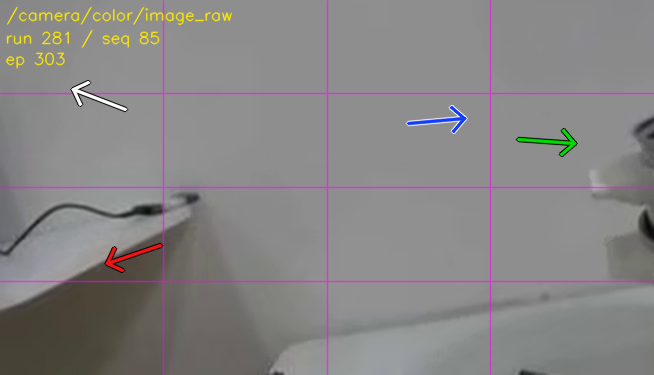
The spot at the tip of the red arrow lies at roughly 83.3 cm from the camera.
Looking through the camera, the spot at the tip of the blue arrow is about 69.6 cm away.
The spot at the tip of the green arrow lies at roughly 67.1 cm from the camera.
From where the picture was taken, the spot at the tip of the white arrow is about 80.4 cm away.
